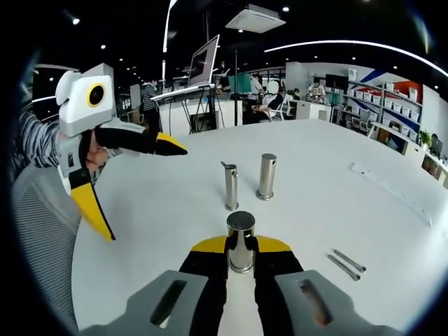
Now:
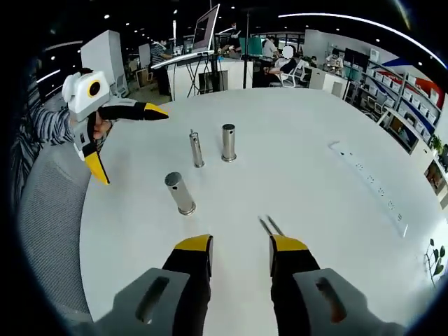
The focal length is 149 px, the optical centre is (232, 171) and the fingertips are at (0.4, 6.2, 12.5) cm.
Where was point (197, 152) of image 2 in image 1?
[233, 189]
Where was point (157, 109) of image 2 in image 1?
[172, 141]
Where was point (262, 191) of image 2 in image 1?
[315, 225]
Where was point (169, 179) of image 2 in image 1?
[232, 220]
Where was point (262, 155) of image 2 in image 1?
[297, 187]
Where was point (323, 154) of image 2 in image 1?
[348, 176]
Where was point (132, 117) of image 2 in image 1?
[139, 149]
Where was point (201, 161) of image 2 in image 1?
[236, 201]
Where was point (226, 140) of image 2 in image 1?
[265, 173]
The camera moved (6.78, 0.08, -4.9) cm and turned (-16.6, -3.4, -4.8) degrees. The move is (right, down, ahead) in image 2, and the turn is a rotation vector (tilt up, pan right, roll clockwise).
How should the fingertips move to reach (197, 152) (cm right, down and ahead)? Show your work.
In image 1: (233, 189)
Lens distortion: small
Without the rotation = (233, 189) rotated by (16.6, 3.4, 4.8) degrees = (242, 146)
Shift in x = 242 - 197 = 45 px
Pixels from centre = 242 - 232 = 10 px
Depth = (focal length · move right - pixels from centre · move ahead) / shift = (149 · 6.78 - 10 · (-4.9)) / 45 = (1010.22 - (-49)) / 45 = 1059.22 / 45 = 23.5 cm
Right of the camera ≈ -5.7 cm
Down from the camera ≈ -3.1 cm
Offset = (right, down, depth) - fingertips = (-5.7, -3.1, 23.5) - (0.4, 6.2, 12.5) = (-6.1, -9.3, 11.0) cm
Would the fingertips close on that exact spot? no
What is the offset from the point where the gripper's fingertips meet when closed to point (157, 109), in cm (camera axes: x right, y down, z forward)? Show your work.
In image 1: (172, 141)
Lens distortion: too large to triangulate
Depth ≈ 21.8 cm
Right of the camera ≈ -13.2 cm
Down from the camera ≈ -10.8 cm
Offset = (right, down, depth) - fingertips = (-13.2, -10.8, 21.8) - (0.4, 6.2, 12.5) = (-13.6, -17.0, 9.3) cm
Would the fingertips close on that exact spot? no
